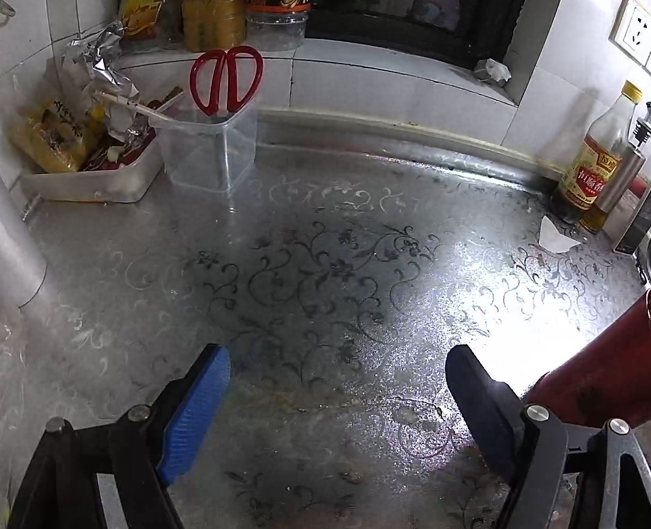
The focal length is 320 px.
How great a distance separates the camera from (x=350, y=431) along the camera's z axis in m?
0.21

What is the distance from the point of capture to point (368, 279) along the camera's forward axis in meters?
0.30

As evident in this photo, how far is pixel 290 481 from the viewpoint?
0.604 ft

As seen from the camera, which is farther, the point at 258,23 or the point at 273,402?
the point at 258,23

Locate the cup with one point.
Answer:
(612, 384)

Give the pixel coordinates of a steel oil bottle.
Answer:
(622, 177)

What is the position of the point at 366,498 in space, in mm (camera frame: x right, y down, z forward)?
(27, 166, 180)

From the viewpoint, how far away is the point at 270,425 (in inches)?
8.17

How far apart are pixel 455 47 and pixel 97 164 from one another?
53.4 centimetres

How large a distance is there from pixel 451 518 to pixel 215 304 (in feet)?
0.86

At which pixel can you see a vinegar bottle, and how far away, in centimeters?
(597,165), 31.5 centimeters

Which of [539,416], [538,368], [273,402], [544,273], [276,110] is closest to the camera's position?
[539,416]

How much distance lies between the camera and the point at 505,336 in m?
0.27

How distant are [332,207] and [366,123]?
13.4 cm

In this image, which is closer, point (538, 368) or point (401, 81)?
point (538, 368)

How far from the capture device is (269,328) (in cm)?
25.5

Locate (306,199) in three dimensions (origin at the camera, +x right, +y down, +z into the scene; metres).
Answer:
(-0.022, -0.073, 0.352)

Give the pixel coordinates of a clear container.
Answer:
(212,155)

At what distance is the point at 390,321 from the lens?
0.27 m

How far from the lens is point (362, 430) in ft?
0.69

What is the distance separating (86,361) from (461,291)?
36.1 centimetres
